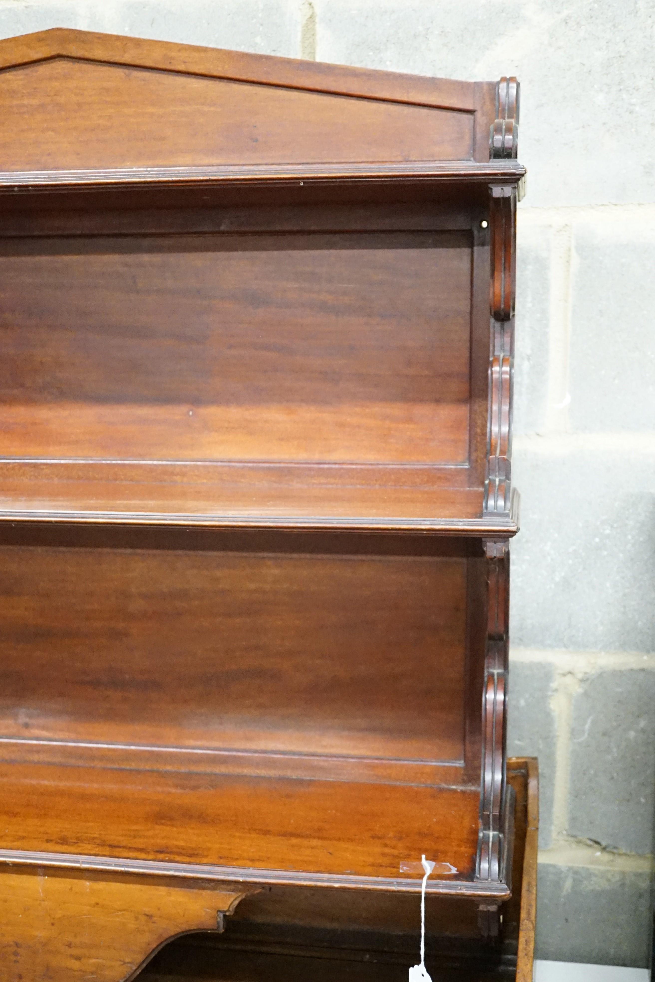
Quick question, how long is the carved scroll bracket located at (495, 717)? Tell me briefly. Answer: Approximately 0.30 metres.
